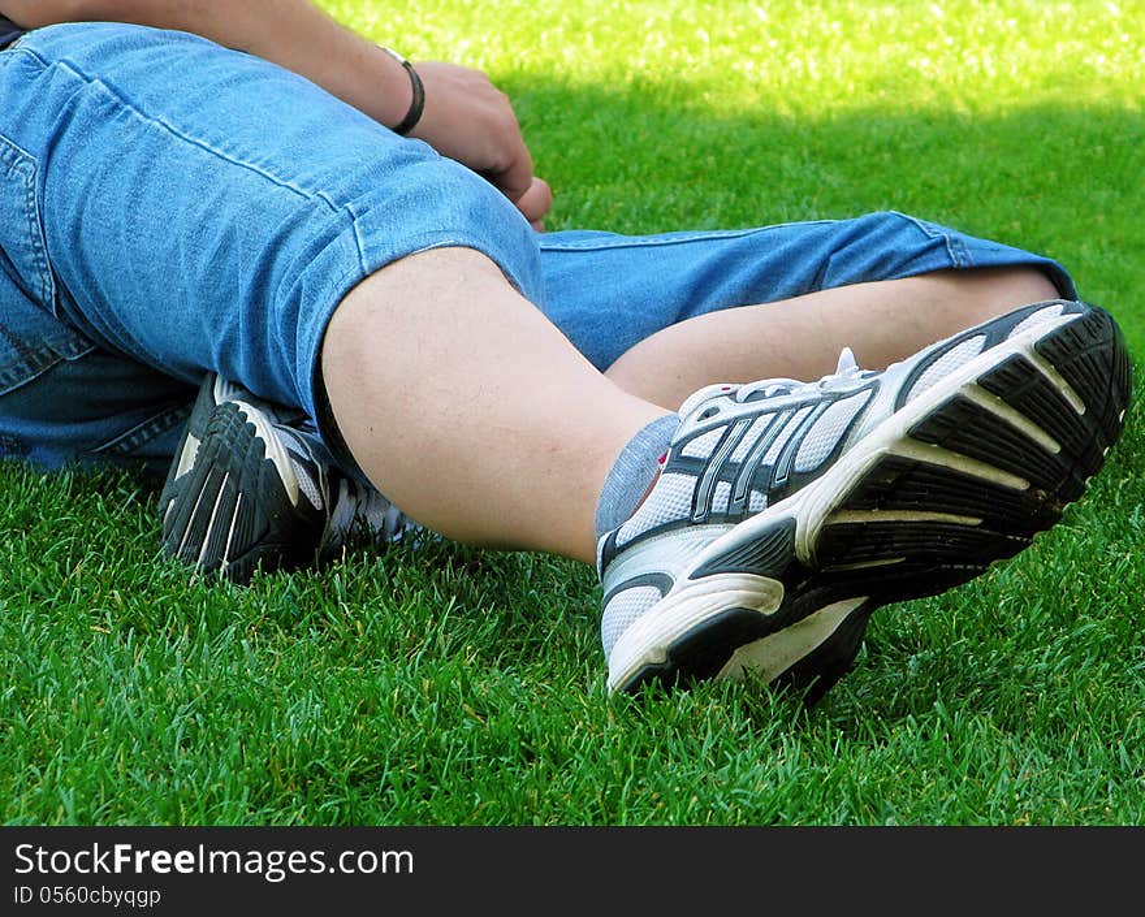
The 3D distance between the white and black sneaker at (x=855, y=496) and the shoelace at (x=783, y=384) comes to 13.1 cm.
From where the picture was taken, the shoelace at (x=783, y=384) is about 119.3 cm away.
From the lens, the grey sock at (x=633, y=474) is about 114.5 cm away.
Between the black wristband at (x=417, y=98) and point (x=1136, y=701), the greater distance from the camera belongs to the black wristband at (x=417, y=98).
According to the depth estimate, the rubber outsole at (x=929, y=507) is 108.7 cm from the camera.
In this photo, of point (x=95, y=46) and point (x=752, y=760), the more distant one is point (x=95, y=46).
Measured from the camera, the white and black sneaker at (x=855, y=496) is 107.5 cm away.
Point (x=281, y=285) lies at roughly 121.5 cm from the camera.
